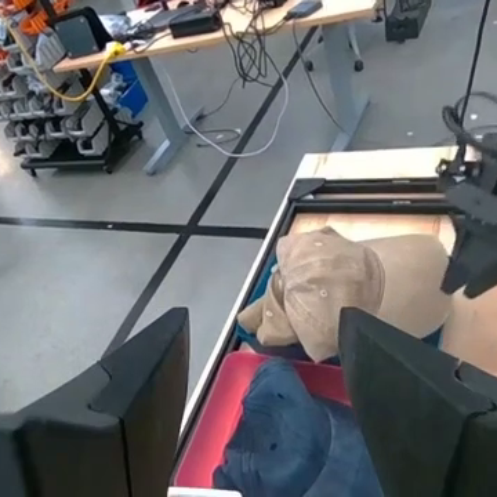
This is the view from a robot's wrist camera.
the tan hat at <377, 275> fingertip range: 44.4 cm
